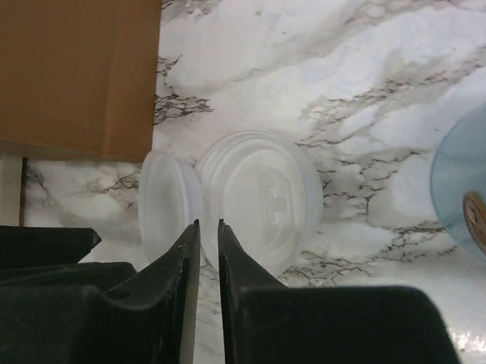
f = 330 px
- Is the gap between the fingertips and the round white plastic lid @ (171, 201) smaller than 1in? (yes/no)
- no
